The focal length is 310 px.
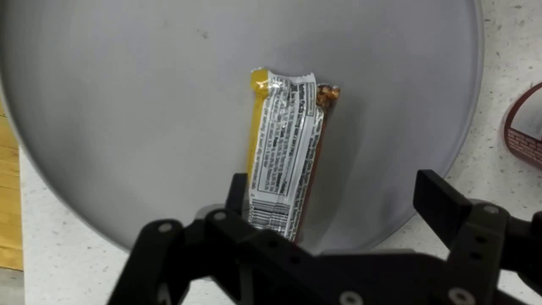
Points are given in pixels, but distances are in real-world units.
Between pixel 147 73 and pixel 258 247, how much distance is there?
0.135m

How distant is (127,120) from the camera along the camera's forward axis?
0.190m

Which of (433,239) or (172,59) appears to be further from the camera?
(433,239)

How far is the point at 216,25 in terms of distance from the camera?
0.558ft

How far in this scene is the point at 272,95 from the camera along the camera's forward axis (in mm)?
166

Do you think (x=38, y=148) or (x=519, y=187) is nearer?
(x=38, y=148)

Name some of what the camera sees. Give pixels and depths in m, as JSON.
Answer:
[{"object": "wrapped bar", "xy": [284, 143], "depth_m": 0.170}, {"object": "plate", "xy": [148, 105], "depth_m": 0.187}]

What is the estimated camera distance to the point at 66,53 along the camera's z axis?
0.563 ft

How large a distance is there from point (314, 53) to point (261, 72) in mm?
33

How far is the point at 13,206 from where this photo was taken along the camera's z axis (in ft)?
3.996

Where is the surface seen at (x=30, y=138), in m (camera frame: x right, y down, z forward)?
(-0.143, -0.006, 0.182)

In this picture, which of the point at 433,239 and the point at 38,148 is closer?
the point at 38,148

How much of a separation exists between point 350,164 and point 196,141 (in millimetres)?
102

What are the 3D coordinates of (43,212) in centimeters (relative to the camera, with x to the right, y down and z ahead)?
(-16.3, 4.5, 21.9)

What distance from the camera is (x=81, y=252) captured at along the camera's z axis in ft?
0.768

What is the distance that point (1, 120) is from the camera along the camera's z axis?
110.5 centimetres

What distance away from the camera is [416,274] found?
8.4cm

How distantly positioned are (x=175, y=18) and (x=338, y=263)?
0.149 m
